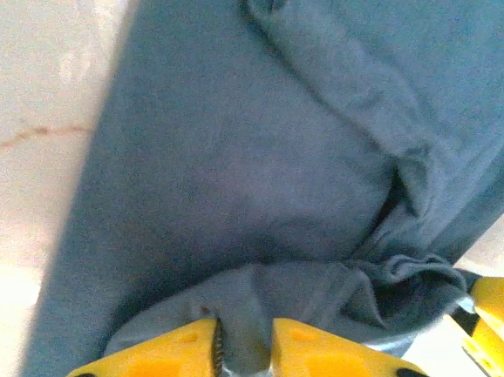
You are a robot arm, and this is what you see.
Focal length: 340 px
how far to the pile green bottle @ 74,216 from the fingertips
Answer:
pile green bottle not found
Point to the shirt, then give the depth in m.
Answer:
222,174, 0.099 m
